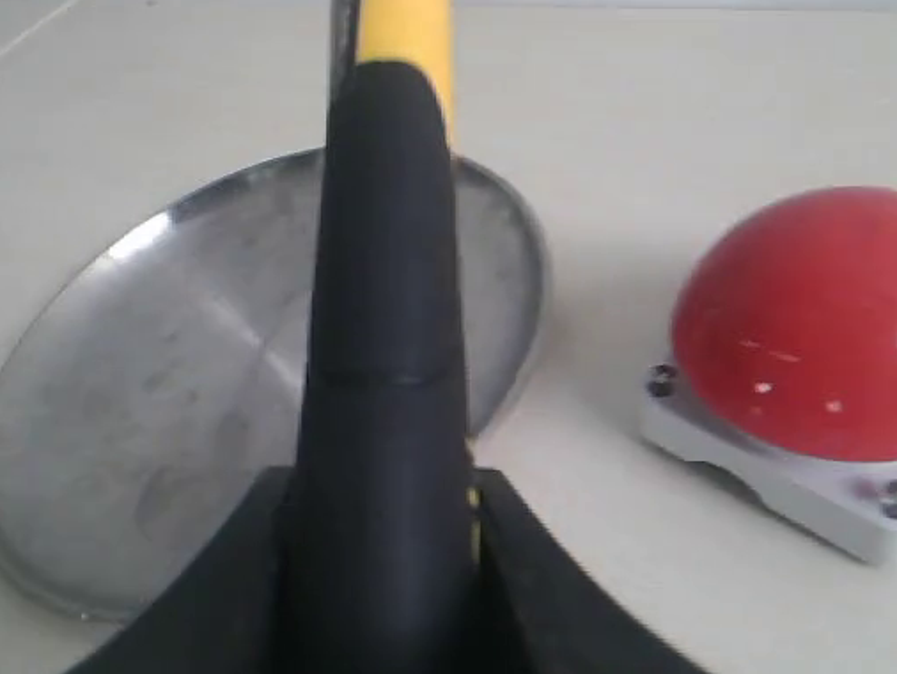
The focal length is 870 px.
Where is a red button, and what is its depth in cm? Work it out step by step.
Position in the image: (821, 320)
Endpoints: (793, 195), (793, 522)
Apparent size = 522 − 195 = 327 px
Real size ≈ 9.6 cm
Depth = focal length × real size ÷ apparent size = 870 × 9.6 ÷ 327 = 25.5 cm
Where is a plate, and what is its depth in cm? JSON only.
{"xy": [169, 392], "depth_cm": 39.1}
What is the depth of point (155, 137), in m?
0.587
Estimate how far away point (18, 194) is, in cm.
59.0
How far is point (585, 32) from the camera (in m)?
0.508
